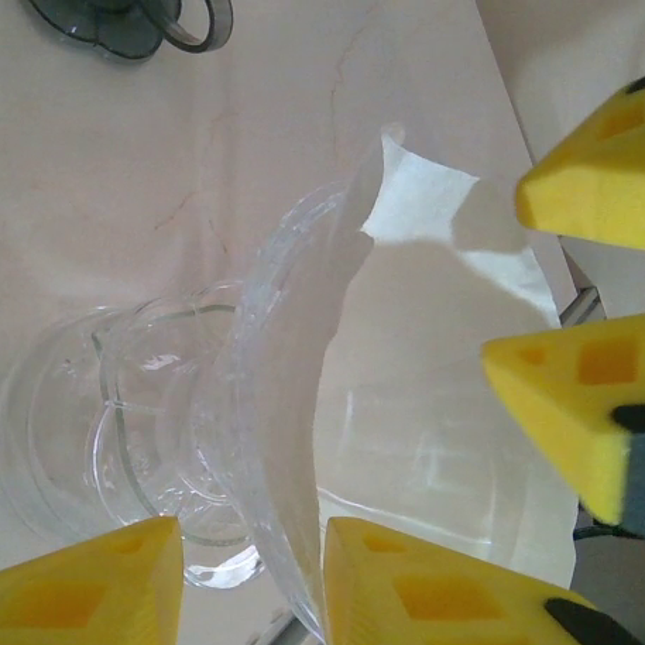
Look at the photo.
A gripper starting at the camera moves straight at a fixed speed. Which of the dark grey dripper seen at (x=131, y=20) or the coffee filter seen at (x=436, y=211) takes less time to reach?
The coffee filter
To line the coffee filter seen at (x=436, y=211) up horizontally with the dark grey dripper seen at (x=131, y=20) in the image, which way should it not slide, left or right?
Right
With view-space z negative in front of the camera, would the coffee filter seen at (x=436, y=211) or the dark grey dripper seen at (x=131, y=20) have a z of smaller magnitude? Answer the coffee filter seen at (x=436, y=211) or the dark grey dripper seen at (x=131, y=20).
The coffee filter
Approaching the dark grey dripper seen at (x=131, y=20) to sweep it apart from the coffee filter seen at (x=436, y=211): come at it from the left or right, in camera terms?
Right
